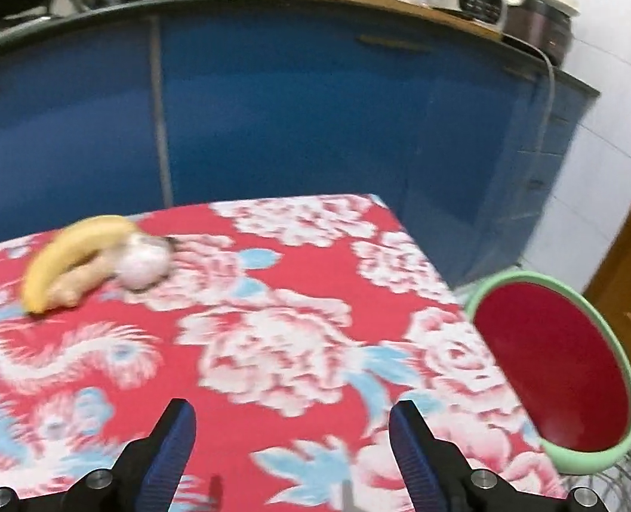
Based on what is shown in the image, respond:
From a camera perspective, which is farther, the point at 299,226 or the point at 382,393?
the point at 299,226

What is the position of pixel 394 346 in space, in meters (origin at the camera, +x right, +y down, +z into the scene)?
(0.063, 0.070, 0.279)

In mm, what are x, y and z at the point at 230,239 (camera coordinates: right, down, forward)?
(-86, -18, 367)

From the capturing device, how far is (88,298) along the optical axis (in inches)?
11.12

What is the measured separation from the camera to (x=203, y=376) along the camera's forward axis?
0.779 feet

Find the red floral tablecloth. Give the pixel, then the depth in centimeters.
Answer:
(279, 332), 27.8 centimeters

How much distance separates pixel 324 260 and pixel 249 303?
0.09 metres

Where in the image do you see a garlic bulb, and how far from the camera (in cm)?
[145, 263], 28.5 cm

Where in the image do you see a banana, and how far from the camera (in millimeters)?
(64,259), 289 millimeters

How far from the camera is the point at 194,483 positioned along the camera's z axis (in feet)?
0.58

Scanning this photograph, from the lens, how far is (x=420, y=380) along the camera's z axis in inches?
10.02

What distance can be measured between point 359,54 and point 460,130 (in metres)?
0.32

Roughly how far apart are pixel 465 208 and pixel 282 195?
531 mm

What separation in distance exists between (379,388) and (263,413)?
0.08 metres

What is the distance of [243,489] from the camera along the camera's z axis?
0.586 feet

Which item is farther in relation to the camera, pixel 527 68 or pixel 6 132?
pixel 527 68

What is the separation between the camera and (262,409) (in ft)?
0.73

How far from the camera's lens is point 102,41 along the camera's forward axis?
13.11 inches

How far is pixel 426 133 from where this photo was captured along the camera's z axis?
68.1cm

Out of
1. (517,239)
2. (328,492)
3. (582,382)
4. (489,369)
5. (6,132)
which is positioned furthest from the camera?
(517,239)
